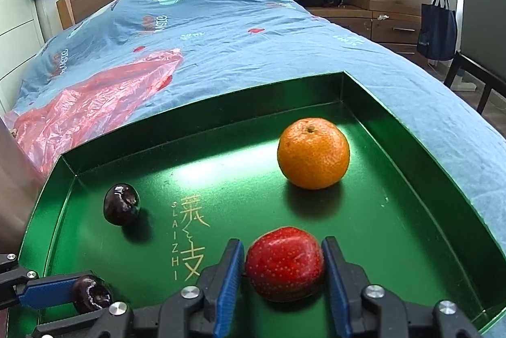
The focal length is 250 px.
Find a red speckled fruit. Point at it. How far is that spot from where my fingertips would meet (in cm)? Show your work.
Where the fingertips would meet: at (283, 249), depth ≈ 12.9 cm
Red speckled fruit: at (285, 265), depth ≈ 9.4 cm
Ahead = object depth - fingertip depth = 9.4 - 12.9 = -3.5 cm
Right of the fingertips ≈ 0.0 cm
Down from the fingertips ≈ -0.3 cm
Distance = sqrt(ahead^2 + right^2 + down^2) = sqrt((-3.5)^2 + 0.0^2 + (-0.3)^2) = 3.5 cm
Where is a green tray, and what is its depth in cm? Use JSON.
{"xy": [200, 165], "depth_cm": 18.6}
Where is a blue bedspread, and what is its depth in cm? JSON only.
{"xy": [238, 31], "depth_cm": 52.6}
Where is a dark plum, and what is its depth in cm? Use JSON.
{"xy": [121, 207], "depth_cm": 13.8}
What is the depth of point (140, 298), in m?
0.115
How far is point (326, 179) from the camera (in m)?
0.141
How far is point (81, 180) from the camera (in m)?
0.194
